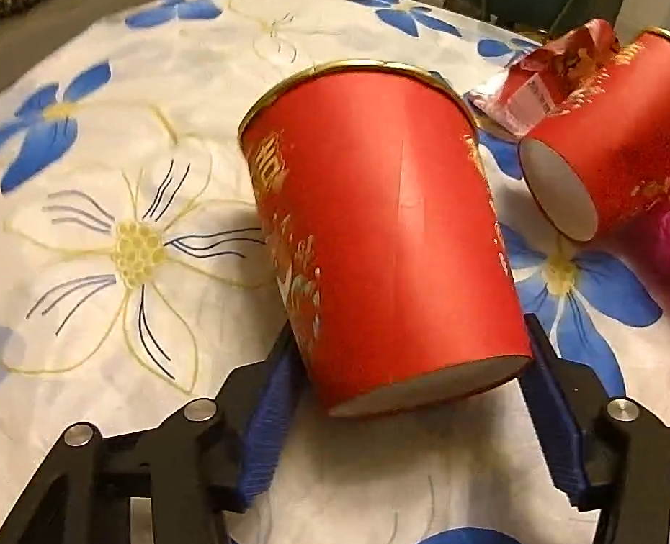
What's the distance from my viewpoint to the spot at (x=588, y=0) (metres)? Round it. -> about 0.38 m
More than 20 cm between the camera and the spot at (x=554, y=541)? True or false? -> false
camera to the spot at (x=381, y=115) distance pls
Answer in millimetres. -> about 98 mm
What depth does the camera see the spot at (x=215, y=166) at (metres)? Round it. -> about 0.16 m
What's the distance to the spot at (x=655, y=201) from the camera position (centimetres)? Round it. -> about 14 cm
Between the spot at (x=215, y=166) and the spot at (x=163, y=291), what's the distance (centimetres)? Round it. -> about 5 cm
